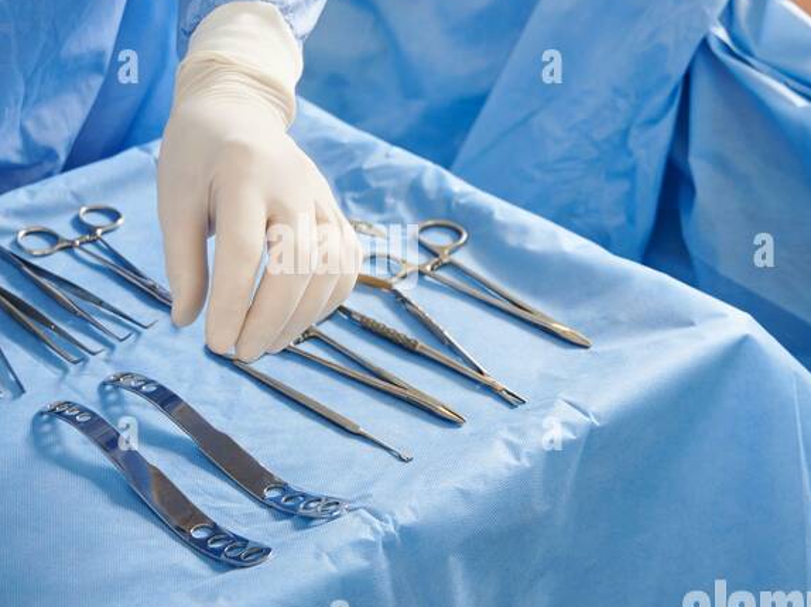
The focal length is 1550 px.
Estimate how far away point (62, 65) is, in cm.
105.9
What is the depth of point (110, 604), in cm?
69.5
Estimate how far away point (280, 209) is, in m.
0.804
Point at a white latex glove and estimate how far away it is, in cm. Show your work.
Location: (249, 189)
Edge pixels: (226, 6), (267, 352)
Span in the image = √((267 - 226)² + (352 - 6)²) = 348 px
Physical span ≈ 18.1 cm
Distance from the camera = focal length × physical span / span in the image = 1550 × 18.1 / 348 = 80.6 cm
